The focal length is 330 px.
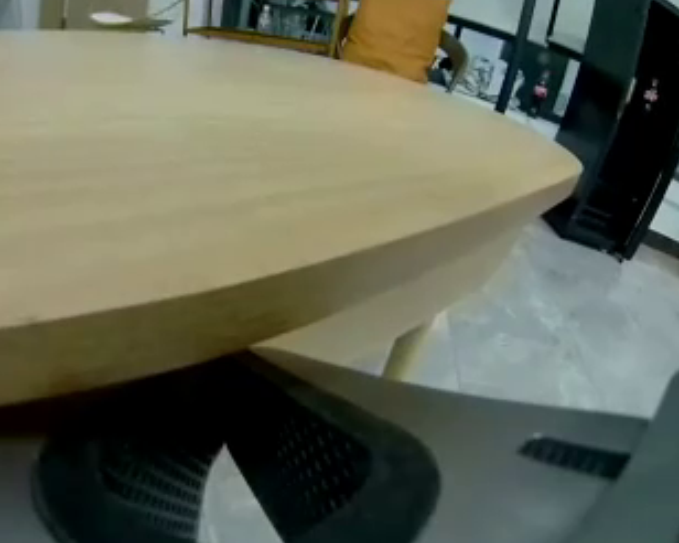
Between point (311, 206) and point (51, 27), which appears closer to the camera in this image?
point (311, 206)

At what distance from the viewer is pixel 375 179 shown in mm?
82

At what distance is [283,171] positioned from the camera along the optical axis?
71mm

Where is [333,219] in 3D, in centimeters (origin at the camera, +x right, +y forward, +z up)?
(-0.1, 6.1, 0.9)

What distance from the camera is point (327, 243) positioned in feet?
0.180

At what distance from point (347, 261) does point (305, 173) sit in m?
0.028

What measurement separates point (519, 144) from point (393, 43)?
49.25 inches

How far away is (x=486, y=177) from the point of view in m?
0.113

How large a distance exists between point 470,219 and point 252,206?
0.180 ft

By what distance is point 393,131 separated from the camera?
0.430ft

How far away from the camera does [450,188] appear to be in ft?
0.307

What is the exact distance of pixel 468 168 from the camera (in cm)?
11.6

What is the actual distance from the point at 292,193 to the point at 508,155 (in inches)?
5.30

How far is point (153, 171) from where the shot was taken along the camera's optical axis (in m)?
0.054

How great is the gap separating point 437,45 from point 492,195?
4.874 ft

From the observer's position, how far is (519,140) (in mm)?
214

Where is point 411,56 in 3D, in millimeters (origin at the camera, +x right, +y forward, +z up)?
(331, 1182, 811)

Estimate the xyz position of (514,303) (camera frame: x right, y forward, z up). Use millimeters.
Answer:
(463, 920, -95)

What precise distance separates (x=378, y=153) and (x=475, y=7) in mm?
1847
